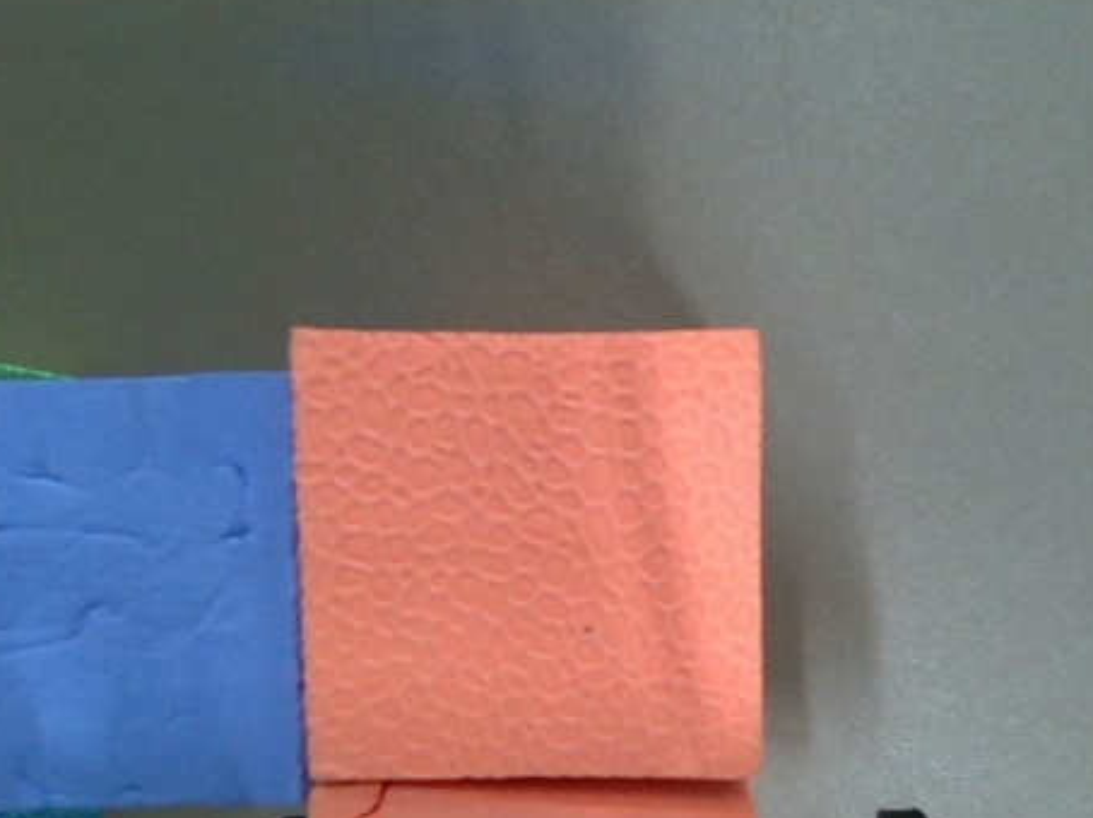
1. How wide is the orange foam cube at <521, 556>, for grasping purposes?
Roughly 2.3 inches
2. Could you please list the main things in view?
Orange textured block, blue block, grey surface
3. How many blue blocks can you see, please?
One
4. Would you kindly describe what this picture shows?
An orange block with a pebbled texture sits beside a creased blue block, against a plain grey surface.
